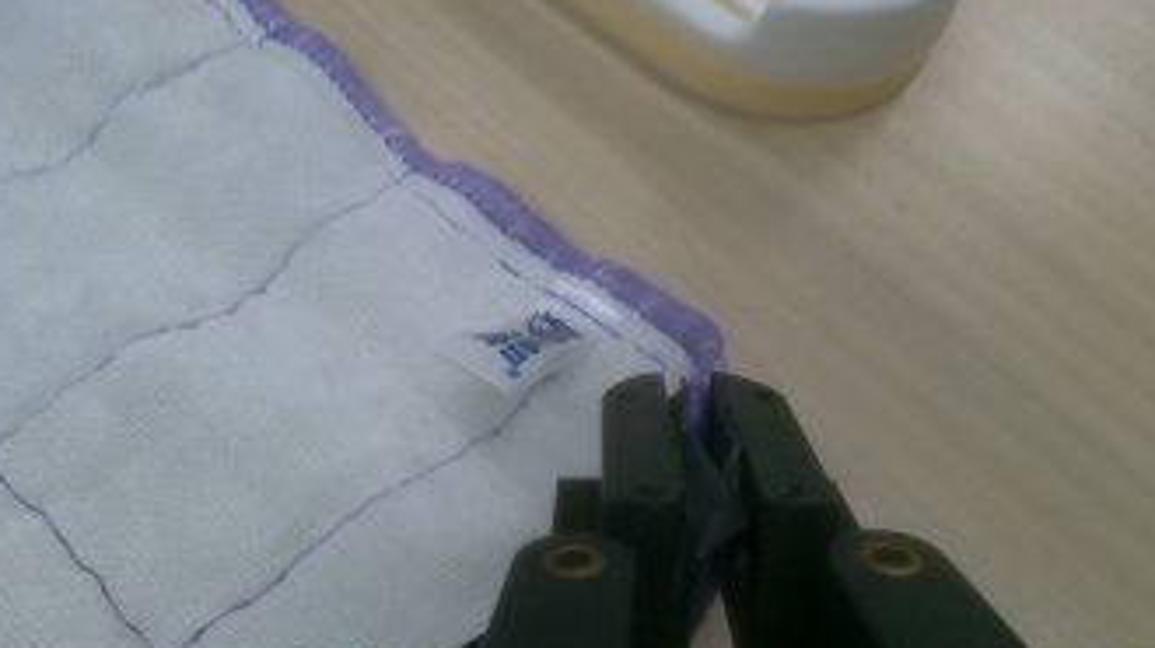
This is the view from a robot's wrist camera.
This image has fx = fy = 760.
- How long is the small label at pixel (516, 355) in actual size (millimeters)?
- Around 17 millimeters.
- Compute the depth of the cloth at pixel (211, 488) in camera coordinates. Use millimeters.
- Around 93 millimeters.
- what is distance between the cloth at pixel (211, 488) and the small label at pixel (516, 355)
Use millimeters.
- Around 41 millimeters.
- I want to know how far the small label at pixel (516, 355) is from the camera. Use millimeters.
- Around 102 millimeters.
